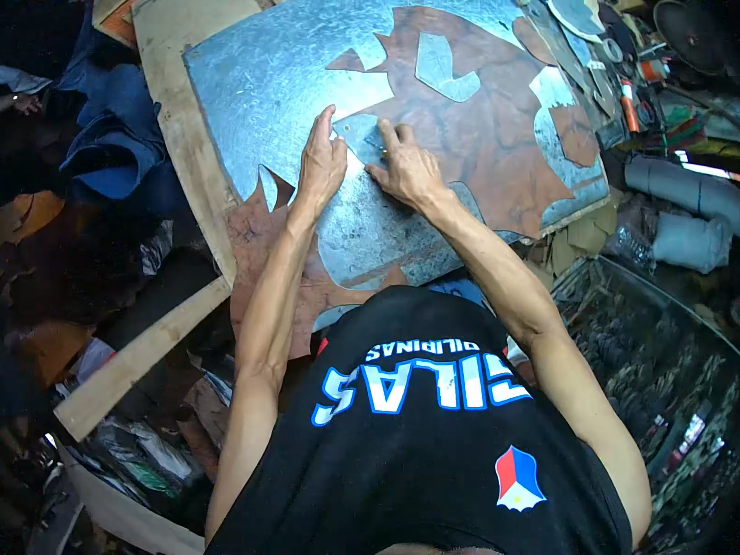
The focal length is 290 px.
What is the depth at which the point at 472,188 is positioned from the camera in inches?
18.25

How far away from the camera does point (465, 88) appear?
0.418 meters

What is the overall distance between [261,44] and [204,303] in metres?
0.478

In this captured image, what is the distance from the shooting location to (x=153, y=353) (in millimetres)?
246

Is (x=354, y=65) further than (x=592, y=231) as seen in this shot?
No

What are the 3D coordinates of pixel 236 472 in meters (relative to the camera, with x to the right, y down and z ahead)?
(-0.115, 0.174, 0.187)

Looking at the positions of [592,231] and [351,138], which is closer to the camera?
[351,138]

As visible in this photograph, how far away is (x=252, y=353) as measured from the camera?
1.009 feet

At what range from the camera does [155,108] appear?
354mm

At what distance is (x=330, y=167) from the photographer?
35.2 centimetres

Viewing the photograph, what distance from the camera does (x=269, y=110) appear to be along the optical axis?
1.322 feet

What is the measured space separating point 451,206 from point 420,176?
0.192ft

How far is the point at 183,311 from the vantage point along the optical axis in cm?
33.8

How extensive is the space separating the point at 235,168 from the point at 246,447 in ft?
1.376

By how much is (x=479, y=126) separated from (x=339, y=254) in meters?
0.350

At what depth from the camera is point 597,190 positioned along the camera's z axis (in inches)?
18.51

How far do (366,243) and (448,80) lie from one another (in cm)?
34.1

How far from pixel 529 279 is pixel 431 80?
0.372 meters

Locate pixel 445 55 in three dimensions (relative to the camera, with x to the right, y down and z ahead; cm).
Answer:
(14.8, -41.2, 39.7)

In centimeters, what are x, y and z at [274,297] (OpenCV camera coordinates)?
(-11.4, 2.5, 32.9)
